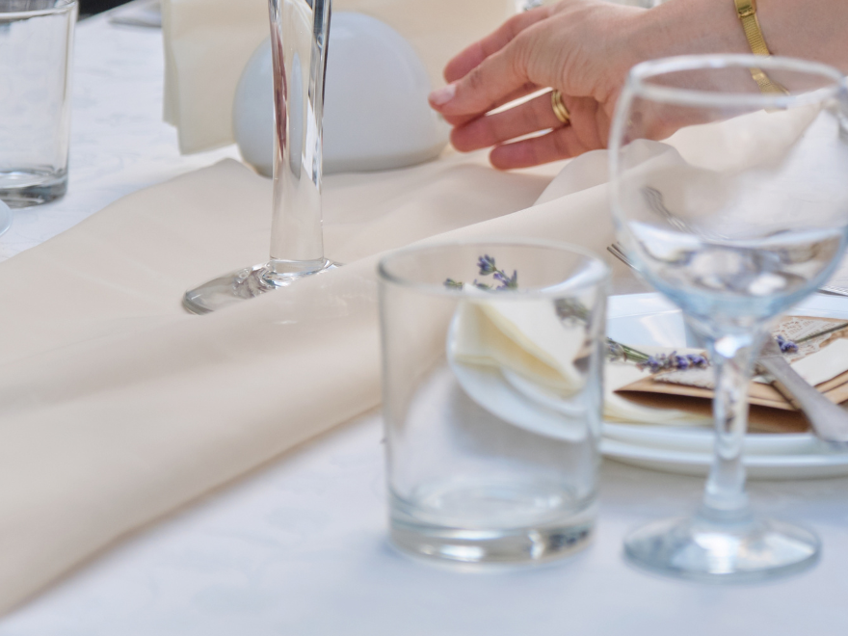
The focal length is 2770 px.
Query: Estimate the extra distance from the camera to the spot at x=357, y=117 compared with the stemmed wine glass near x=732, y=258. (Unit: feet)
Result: 1.5 feet
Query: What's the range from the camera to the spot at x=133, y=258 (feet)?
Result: 4.2 feet
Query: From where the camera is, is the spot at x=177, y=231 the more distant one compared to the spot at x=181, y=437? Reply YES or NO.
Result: YES
